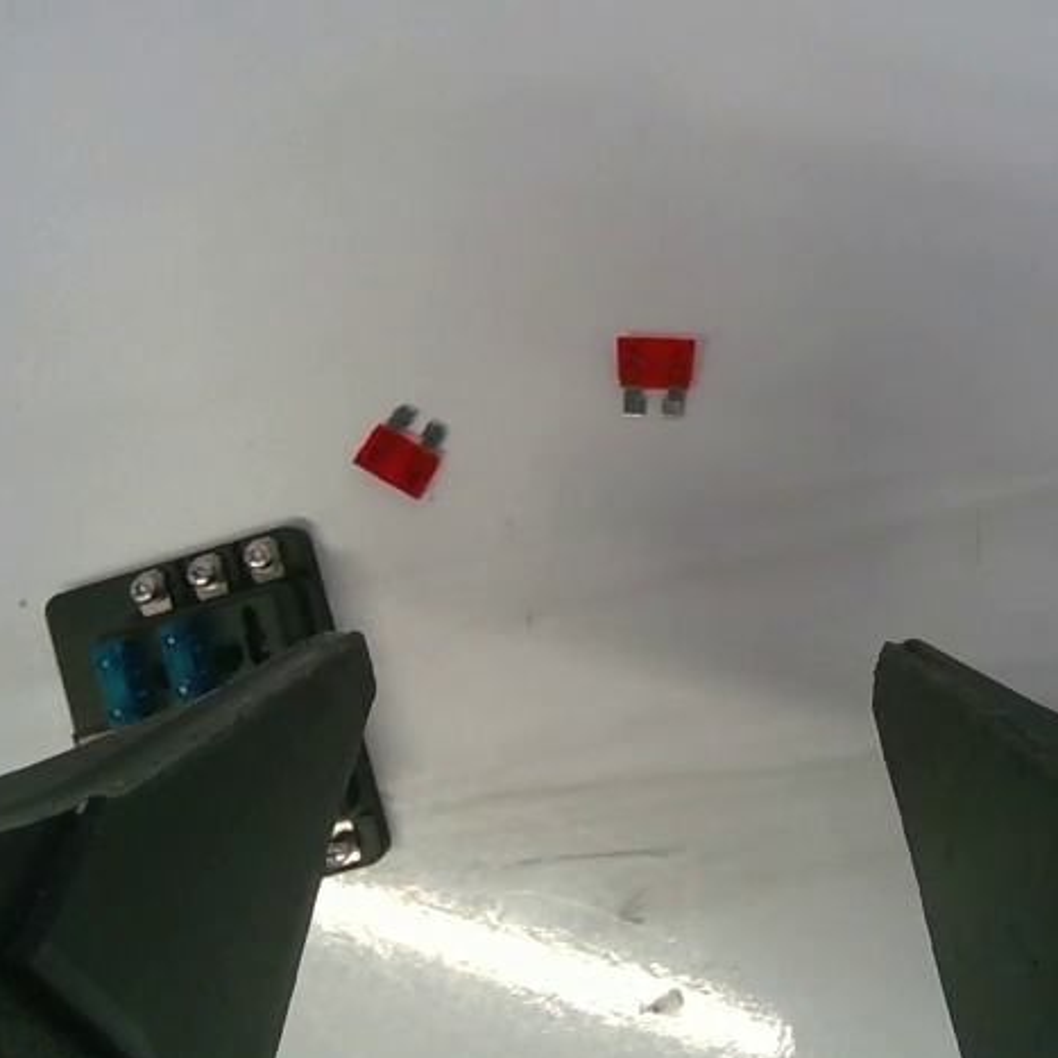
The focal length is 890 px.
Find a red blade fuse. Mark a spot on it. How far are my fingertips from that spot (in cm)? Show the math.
Where the fingertips would meet: at (604, 657), depth ~ 14.9 cm
Red blade fuse: at (655, 363), depth ~ 21.5 cm
Ahead = object depth - fingertip depth = 21.5 - 14.9 = 6.6 cm
Right of the fingertips ~ 1.0 cm
Down from the fingertips ~ -6.3 cm
Total distance = sqrt(ahead**2 + right**2 + down**2) = sqrt(6.6**2 + 1.0**2 + (-6.3)**2) = 9.2 cm
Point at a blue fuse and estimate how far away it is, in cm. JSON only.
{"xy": [121, 669], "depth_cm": 19.8}
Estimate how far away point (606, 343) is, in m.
0.219
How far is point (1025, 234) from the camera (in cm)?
21.2
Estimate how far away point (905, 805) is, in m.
0.135
